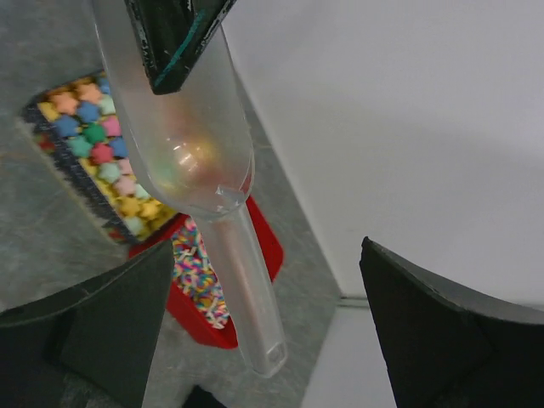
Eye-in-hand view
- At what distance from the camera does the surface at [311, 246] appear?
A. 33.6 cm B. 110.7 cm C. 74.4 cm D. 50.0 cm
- C.
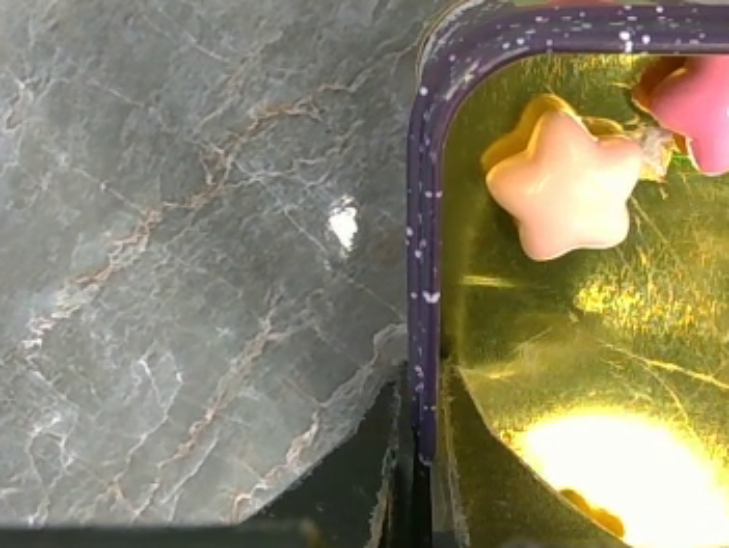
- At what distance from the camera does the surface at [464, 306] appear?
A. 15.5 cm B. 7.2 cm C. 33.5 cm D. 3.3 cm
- A.
